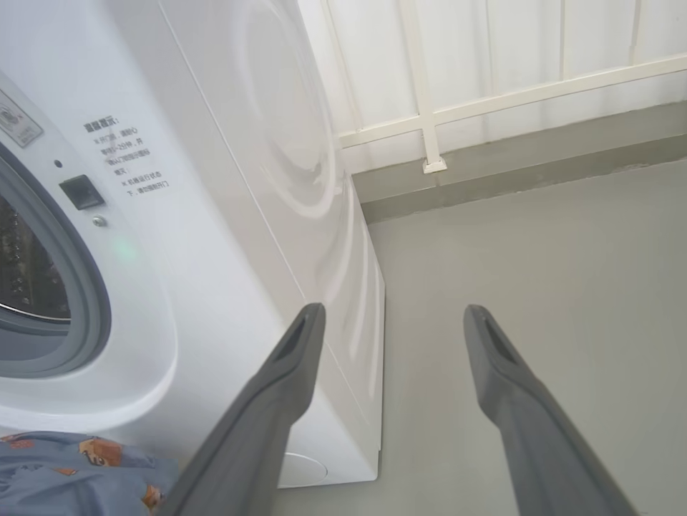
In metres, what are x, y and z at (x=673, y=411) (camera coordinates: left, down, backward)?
(-0.418, 0.197, -0.393)

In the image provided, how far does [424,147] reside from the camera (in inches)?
39.35

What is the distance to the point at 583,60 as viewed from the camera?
807 millimetres

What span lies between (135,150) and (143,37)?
60 mm

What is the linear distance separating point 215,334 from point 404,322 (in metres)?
0.443

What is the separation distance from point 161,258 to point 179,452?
28.9 cm

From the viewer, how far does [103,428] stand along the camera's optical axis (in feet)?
1.338

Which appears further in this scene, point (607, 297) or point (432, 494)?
point (607, 297)

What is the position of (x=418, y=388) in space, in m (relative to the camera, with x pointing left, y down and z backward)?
(-0.120, 0.209, -0.552)

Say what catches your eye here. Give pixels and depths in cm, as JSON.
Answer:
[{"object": "clothes", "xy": [61, 466], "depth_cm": 30.3}, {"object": "low kerb", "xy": [569, 158], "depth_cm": 83.2}, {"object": "white railing", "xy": [428, 107], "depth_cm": 87.6}]

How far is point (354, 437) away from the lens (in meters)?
0.389

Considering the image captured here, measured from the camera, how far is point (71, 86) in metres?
0.194

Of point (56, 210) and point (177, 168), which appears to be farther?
point (56, 210)

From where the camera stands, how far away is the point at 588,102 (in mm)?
921

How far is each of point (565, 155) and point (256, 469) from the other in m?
1.024

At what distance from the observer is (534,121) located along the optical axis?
970 millimetres

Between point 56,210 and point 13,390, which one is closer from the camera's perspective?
point 56,210

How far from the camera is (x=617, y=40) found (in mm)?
768
